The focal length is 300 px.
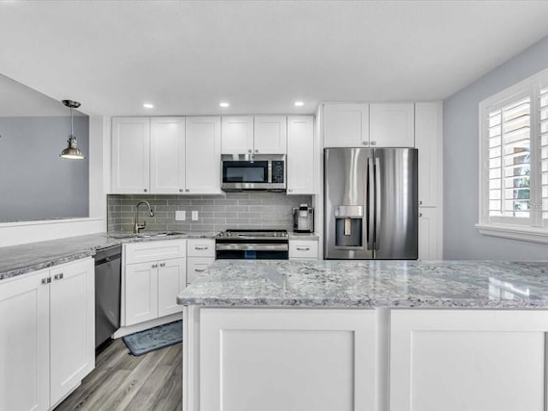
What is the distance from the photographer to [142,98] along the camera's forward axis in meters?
2.98

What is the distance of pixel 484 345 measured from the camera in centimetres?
106

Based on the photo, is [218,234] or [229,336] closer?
[229,336]

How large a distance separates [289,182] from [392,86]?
1.44m

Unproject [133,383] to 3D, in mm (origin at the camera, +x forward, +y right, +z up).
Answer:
(2099, -1007, -1274)

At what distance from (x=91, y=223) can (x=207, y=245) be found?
135 centimetres

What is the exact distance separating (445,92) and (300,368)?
2.92 metres

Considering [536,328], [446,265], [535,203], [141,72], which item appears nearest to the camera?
[536,328]

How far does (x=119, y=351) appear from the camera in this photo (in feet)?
8.41

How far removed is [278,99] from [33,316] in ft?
8.52

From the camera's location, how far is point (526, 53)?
2090 millimetres

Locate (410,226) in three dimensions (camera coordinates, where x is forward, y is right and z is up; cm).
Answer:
(307, 140, -22)

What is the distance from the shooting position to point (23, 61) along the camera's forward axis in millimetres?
2153

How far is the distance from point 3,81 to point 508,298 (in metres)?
4.11

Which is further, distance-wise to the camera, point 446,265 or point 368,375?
point 446,265

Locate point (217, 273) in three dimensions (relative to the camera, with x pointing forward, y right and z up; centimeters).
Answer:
(139, -27, -32)

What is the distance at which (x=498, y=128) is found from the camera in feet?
7.65

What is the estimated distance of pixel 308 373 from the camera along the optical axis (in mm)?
1065

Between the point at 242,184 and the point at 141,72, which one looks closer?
the point at 141,72

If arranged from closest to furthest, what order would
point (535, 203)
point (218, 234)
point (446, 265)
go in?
point (446, 265) < point (535, 203) < point (218, 234)

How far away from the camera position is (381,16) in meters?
1.71

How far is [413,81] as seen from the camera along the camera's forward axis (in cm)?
262

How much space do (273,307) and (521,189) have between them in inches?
80.8
